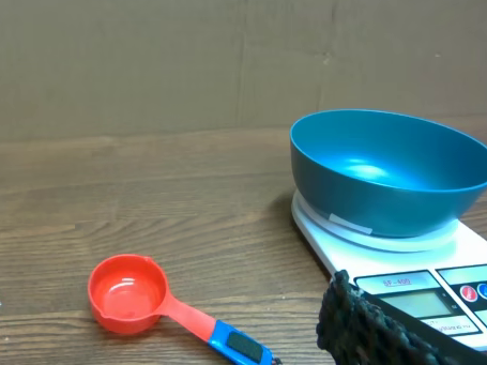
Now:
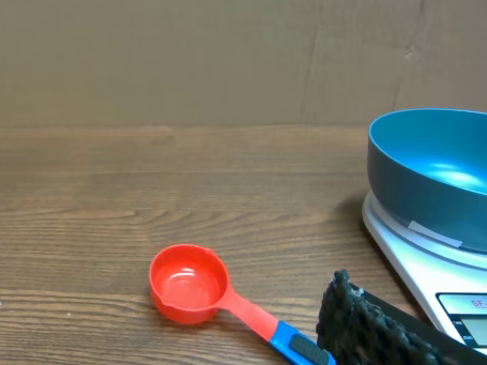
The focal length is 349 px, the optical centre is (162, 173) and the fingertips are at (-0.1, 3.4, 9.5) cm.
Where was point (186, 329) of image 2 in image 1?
[128, 339]
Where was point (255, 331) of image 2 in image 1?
[194, 333]
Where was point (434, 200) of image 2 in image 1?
[347, 194]
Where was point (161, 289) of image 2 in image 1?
[101, 302]
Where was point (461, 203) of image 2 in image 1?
[369, 195]
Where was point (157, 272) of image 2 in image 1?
[97, 285]
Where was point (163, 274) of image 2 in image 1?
[103, 287]
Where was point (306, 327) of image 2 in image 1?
[243, 323]
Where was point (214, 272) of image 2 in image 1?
[154, 279]
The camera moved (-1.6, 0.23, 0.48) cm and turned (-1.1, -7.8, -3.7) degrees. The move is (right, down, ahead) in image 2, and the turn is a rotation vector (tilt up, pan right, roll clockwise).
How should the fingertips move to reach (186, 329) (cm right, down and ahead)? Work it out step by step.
Same point in image 1: (128, 339)
Lens distortion: small
Without the rotation = (128, 339) rotated by (1.1, 7.8, 3.7) degrees = (165, 329)
Disparity in x = 165 − 186 = -21 px
Pixels from centre = 165 − 162 = 3 px
Depth = (focal length × move right − pixels from centre × move ahead) / disparity = (349 × (-1.6) − 3 × 0.48) / (-21) = (-558.4 − 1.44) / (-21) = -559.84 / (-21) = 26.7 cm
Right of the camera = (x − centre x) × depth / focal length = (186 − 162) × 26.7 / 349 = 1.8 cm
Down from the camera = (y − centre y) × depth / focal length = (329 − 173) × 26.7 / 349 = 11.9 cm
From the fingertips = (right, down, depth) − fingertips = (1.8, 11.9, 26.7) − (-0.1, 3.4, 9.5) = (1.9, 8.5, 17.2) cm
Between the fingers? no
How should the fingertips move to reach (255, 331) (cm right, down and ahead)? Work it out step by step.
Same point in image 1: (194, 333)
Lens distortion: small
Without the rotation = (194, 333) rotated by (1.1, 7.8, 3.7) degrees = (232, 331)
Disparity in x = 232 − 255 = -23 px
Pixels from centre = 232 − 162 = 70 px
Depth = (focal length × move right − pixels from centre × move ahead) / disparity = (349 × (-1.6) − 70 × 0.48) / (-23) = (-558.4 − 33.6) / (-23) = -592 / (-23) = 25.7 cm
Right of the camera = (x − centre x) × depth / focal length = (255 − 162) × 25.7 / 349 = 6.8 cm
Down from the camera = (y − centre y) × depth / focal length = (331 − 173) × 25.7 / 349 = 11.6 cm
From the fingertips = (right, down, depth) − fingertips = (6.8, 11.6, 25.7) − (-0.1, 3.4, 9.5) = (6.9, 8.2, 16.2) cm
Between the fingers? no
